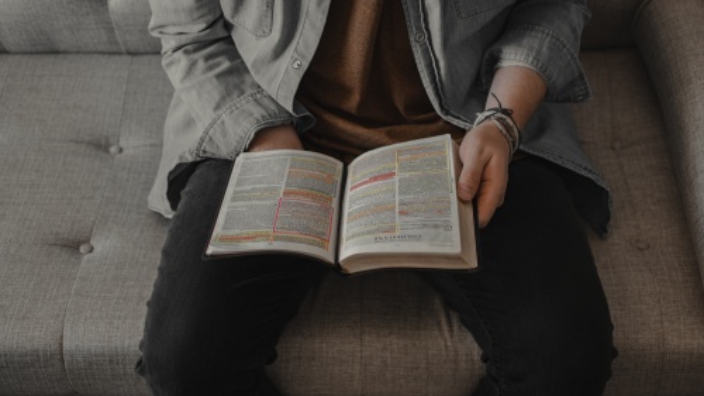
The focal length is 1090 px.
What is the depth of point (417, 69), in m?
1.27
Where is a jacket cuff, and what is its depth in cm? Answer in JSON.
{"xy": [245, 124], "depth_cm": 125.4}
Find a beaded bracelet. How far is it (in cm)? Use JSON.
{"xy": [501, 124], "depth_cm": 121.3}
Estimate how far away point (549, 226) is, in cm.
121.0
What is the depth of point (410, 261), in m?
1.11
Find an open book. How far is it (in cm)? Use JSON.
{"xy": [349, 209], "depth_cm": 115.6}
